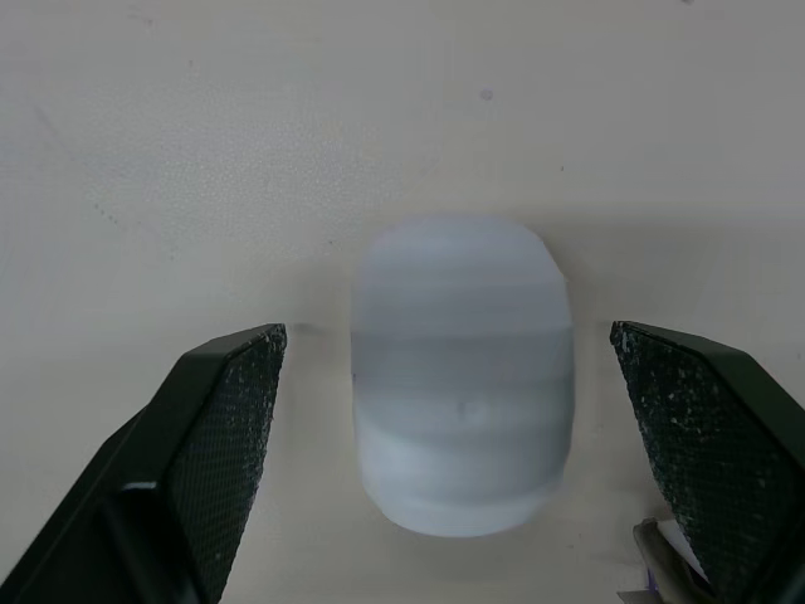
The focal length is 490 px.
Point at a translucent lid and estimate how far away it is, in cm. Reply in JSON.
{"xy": [462, 429], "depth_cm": 8.6}
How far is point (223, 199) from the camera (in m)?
0.121
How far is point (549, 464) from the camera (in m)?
0.092
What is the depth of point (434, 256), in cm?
9.1
